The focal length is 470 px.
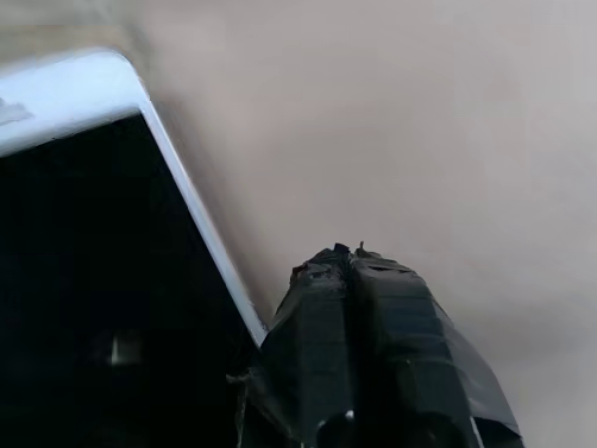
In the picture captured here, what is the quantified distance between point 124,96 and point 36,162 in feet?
0.086

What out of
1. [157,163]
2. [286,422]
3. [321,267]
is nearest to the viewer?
[286,422]

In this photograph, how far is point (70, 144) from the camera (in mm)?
111

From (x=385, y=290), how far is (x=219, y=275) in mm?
50

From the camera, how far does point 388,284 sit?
0.073 metres

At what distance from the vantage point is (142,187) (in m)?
0.113

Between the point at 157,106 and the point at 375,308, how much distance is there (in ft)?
0.264

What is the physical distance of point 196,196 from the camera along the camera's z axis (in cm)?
11.4

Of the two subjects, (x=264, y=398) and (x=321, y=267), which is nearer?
(x=264, y=398)

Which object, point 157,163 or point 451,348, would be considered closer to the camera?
point 451,348

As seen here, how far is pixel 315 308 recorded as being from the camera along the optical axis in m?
0.067

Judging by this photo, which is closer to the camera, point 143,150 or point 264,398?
point 264,398

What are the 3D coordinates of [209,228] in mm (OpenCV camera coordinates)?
(-21, 1, 112)

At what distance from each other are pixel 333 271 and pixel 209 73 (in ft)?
0.212

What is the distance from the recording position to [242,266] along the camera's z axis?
0.110m

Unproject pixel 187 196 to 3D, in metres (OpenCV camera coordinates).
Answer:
(-0.027, -0.007, 0.114)

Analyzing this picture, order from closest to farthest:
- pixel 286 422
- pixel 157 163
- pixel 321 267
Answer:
pixel 286 422, pixel 321 267, pixel 157 163

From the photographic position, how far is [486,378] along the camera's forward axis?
6.4 cm

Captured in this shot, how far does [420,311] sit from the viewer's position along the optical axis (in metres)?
0.068

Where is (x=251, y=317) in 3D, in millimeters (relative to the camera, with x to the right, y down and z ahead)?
(-11, 22, 107)

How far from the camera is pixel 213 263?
0.110m

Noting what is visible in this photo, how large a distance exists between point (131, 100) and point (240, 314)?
0.060 metres

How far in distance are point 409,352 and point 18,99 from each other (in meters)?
0.106
